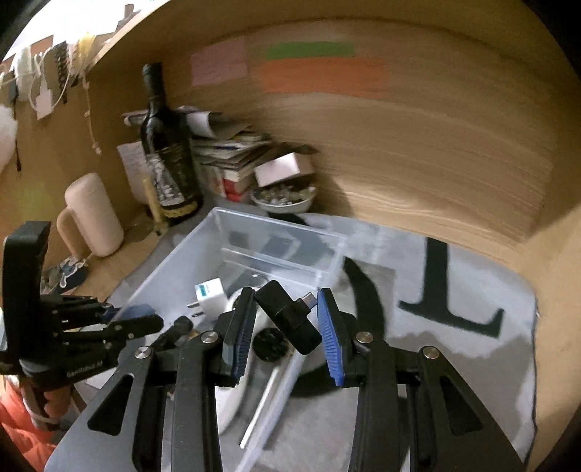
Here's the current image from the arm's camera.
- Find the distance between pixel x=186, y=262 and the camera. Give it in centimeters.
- Roughly 23.4 cm.
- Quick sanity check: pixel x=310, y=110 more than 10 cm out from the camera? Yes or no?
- Yes.
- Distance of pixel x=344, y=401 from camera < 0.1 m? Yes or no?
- No.
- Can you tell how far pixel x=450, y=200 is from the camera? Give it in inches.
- Roughly 11.4 in.
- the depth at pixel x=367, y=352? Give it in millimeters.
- Roughly 68 mm.
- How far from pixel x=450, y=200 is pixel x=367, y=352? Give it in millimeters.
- Roughly 343 mm.
